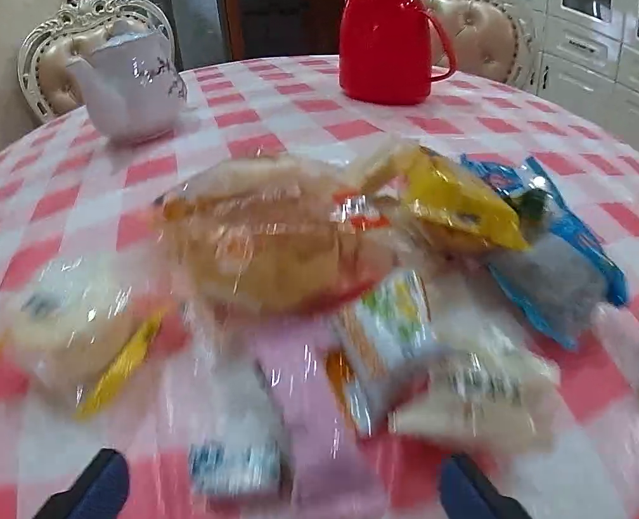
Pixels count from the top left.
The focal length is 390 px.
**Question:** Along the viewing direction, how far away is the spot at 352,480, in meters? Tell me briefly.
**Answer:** The spot at 352,480 sits 0.117m from the camera.

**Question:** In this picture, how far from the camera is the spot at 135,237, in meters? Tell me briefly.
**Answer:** Looking through the camera, the spot at 135,237 is about 0.262m away.

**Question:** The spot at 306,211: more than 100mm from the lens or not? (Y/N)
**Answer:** Y

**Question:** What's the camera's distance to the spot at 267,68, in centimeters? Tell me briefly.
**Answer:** The camera is separated from the spot at 267,68 by 71.1cm.

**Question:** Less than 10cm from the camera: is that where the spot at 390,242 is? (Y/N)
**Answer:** N

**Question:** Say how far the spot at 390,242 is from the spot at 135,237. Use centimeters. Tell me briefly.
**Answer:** The direct distance between the spot at 390,242 and the spot at 135,237 works out to 18.0cm.

